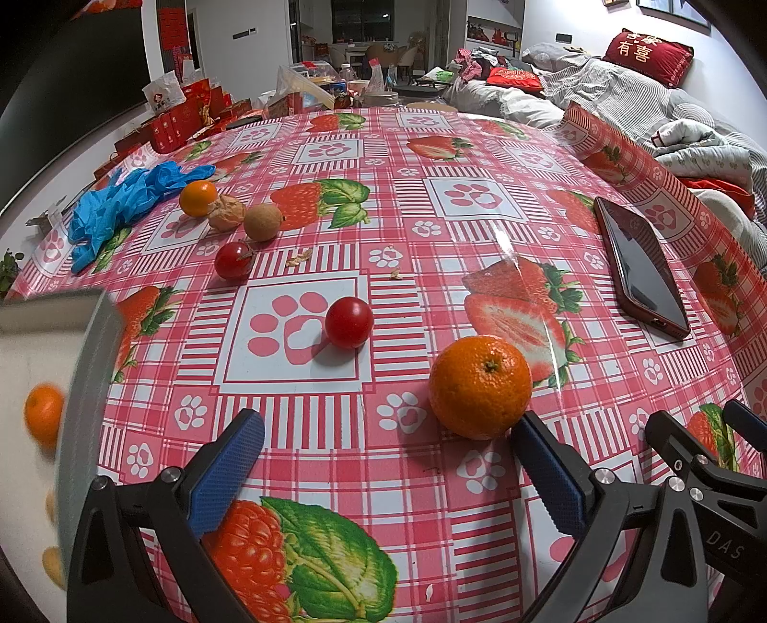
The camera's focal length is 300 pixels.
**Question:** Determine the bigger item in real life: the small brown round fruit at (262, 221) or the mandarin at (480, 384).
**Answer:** the mandarin

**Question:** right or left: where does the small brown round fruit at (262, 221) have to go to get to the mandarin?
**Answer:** right

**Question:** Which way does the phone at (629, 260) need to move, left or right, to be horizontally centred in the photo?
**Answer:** left

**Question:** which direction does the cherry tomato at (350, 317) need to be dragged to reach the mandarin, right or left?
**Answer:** right

